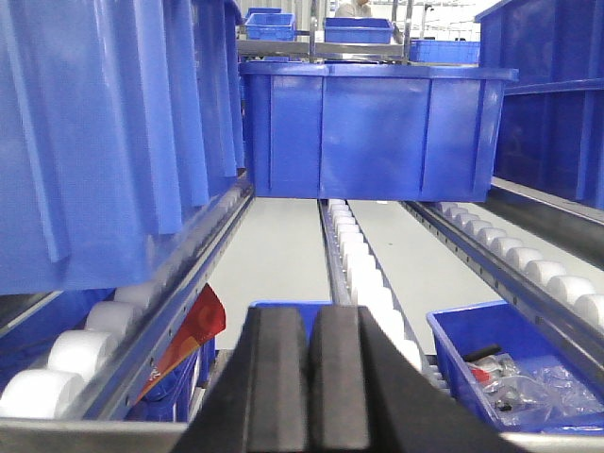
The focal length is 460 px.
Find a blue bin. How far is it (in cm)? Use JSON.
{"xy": [336, 131], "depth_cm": 60.5}
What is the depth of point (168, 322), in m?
0.325
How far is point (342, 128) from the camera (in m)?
0.604
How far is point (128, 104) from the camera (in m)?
0.233
